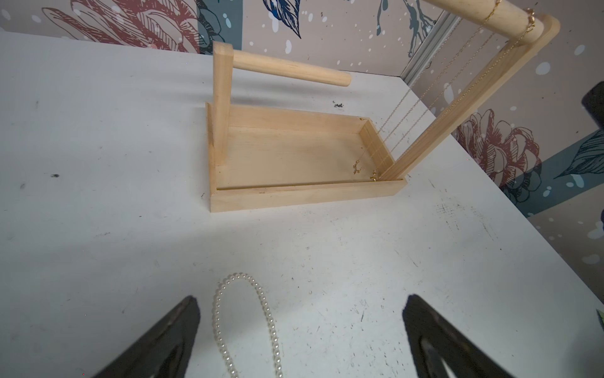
which of the point at (x=380, y=122) and the point at (x=82, y=327) does the camera see from farther away
A) the point at (x=380, y=122)
B) the point at (x=82, y=327)
A
Is the point at (x=351, y=269) further away from the camera than the point at (x=94, y=280)?
A) Yes
B) No
A
Estimate how far from the lens the point at (x=510, y=195) is.
A) 55.2 cm
B) 110.2 cm
C) 27.6 cm
A
Estimate the camera's range to the point at (x=502, y=109).
A) 150.3 cm
B) 53.4 cm
C) 31.8 cm
D) 89.6 cm
B
Measure the point at (x=502, y=109) to the point at (x=380, y=122), straight line.
A) 32.3 cm
B) 16.9 cm
A
distance camera the point at (x=323, y=290)
A) 47.4 cm
B) 25.1 cm
B
